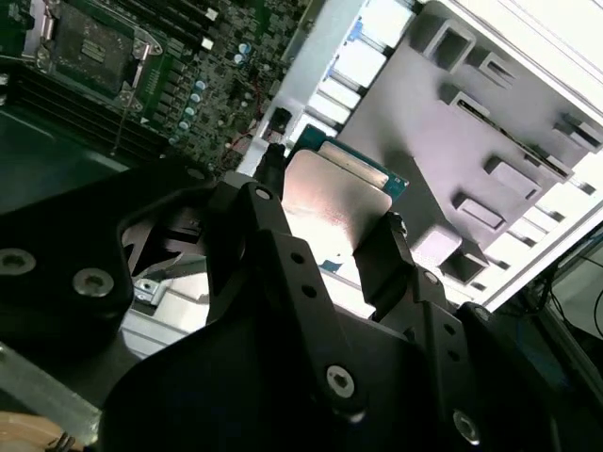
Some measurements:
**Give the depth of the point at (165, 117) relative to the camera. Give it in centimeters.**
That's 34.3 cm.

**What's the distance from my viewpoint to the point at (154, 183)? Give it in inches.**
That's 3.7 in.

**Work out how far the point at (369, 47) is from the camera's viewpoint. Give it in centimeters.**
Depth: 32.5 cm.

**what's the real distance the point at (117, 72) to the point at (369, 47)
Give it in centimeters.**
Roughly 22.1 cm.

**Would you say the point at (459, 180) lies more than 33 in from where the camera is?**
no

